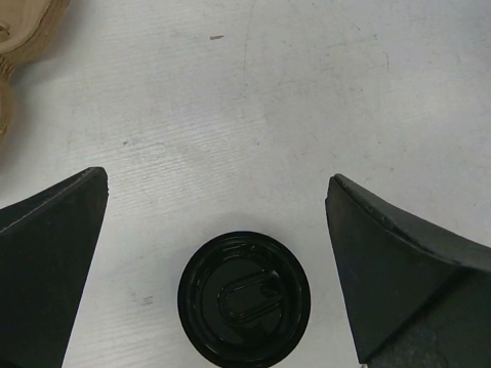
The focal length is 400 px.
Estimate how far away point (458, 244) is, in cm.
8.3
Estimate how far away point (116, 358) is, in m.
0.313
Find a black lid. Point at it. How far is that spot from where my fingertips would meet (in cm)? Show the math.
Where the fingertips would meet: at (214, 180), depth ≈ 14.9 cm
Black lid: at (243, 290), depth ≈ 28.6 cm
Forward = object depth - fingertip depth = 28.6 - 14.9 = 13.7 cm
Right of the fingertips ≈ 1.6 cm
Down from the fingertips ≈ 9.4 cm
Straight-line distance = √(forward² + right² + down²) = √(13.7² + 1.6² + 9.4²) = 16.7 cm
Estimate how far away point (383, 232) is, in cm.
9.2
